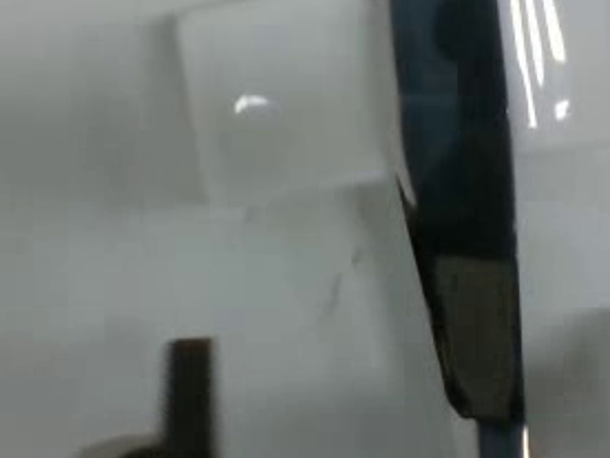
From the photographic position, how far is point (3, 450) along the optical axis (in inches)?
9.19

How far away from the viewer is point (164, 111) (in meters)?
0.221

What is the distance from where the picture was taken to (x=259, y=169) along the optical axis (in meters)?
0.206

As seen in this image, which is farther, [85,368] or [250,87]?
[85,368]

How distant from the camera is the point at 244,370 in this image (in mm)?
225

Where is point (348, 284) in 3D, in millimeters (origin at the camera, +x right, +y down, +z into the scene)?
(7, 9, 221)

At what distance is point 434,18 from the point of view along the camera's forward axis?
198 millimetres

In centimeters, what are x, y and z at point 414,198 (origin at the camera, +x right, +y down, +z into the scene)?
(1.7, -0.5, 20.5)

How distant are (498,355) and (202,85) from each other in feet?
0.205

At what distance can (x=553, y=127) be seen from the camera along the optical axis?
0.651 feet

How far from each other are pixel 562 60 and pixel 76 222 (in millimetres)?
85

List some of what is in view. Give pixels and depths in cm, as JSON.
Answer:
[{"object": "knife", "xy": [449, 82], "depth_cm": 19.8}]

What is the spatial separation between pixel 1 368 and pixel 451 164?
88 millimetres

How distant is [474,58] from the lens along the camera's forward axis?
0.196 metres

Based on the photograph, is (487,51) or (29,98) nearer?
(487,51)

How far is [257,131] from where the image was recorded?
0.674 ft

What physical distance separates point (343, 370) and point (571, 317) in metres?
0.038
